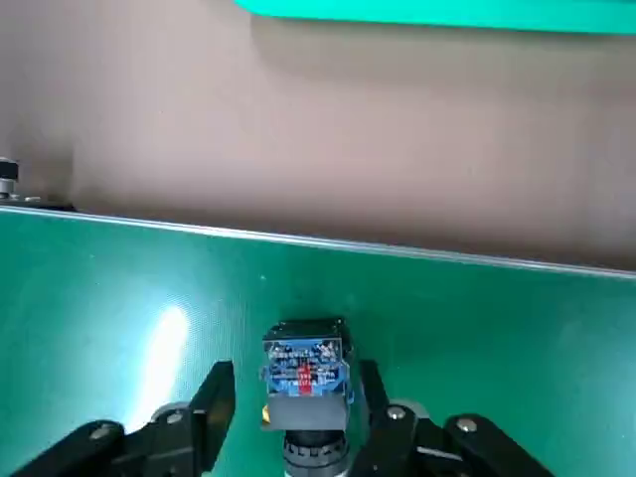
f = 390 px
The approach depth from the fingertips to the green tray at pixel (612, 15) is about 50 mm.
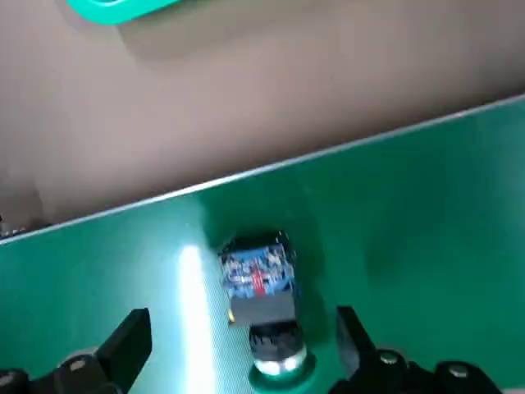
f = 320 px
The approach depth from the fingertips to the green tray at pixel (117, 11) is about 68 mm.
